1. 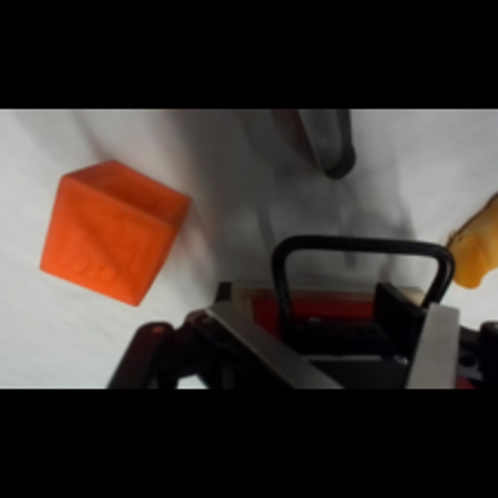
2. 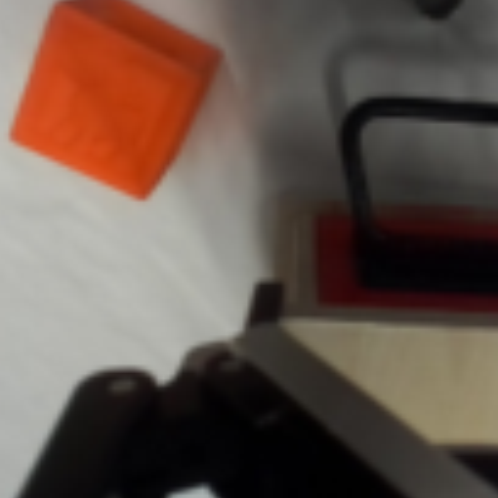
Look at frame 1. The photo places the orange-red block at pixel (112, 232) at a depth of fourteen centimetres.
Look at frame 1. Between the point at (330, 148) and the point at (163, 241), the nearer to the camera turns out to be the point at (163, 241).
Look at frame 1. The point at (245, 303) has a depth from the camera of twenty centimetres.
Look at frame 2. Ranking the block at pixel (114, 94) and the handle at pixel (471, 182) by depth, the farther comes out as the handle.
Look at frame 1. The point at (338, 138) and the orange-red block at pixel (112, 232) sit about fourteen centimetres from each other.
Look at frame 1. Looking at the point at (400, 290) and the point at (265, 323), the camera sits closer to the point at (265, 323).
